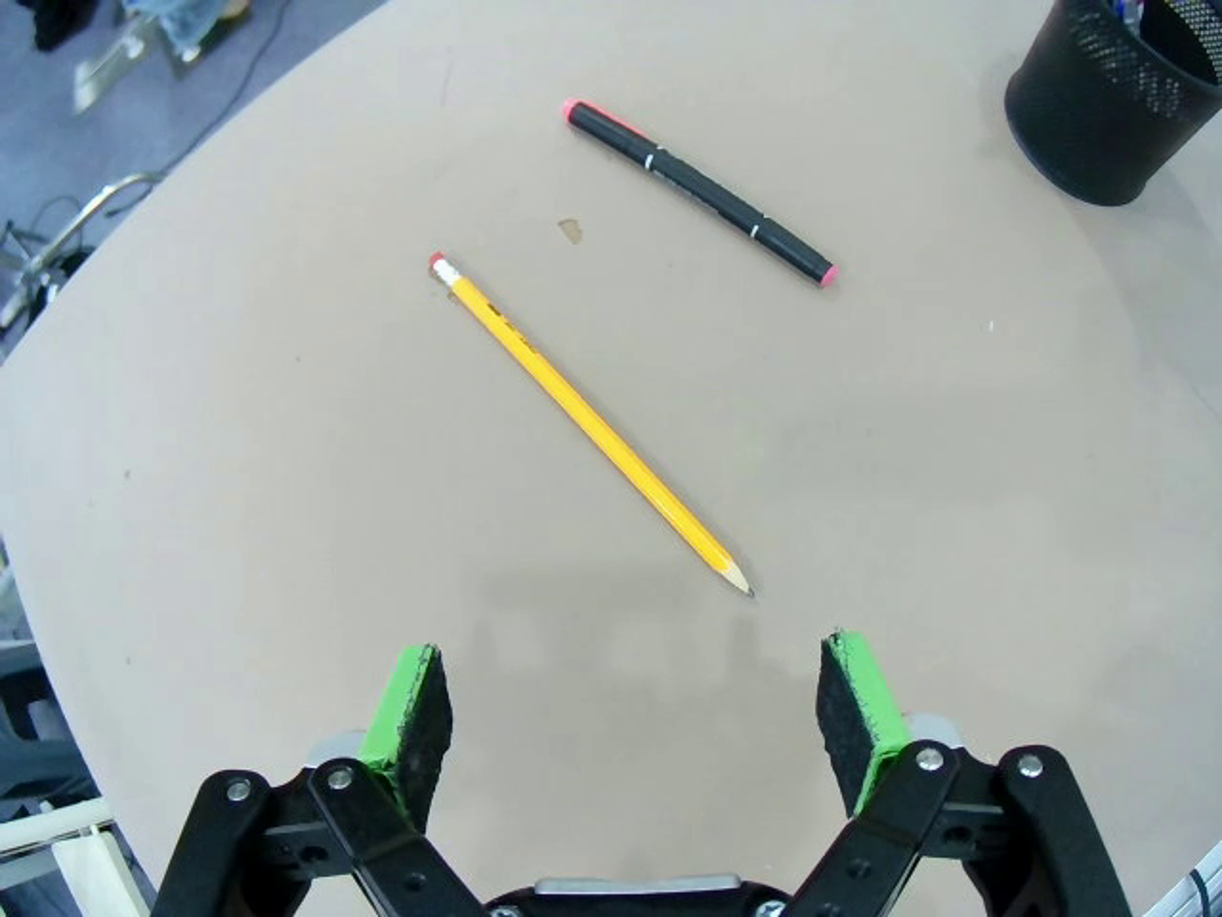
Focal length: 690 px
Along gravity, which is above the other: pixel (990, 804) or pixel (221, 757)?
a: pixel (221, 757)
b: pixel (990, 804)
b
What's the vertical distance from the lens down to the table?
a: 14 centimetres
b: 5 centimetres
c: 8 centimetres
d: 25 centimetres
d
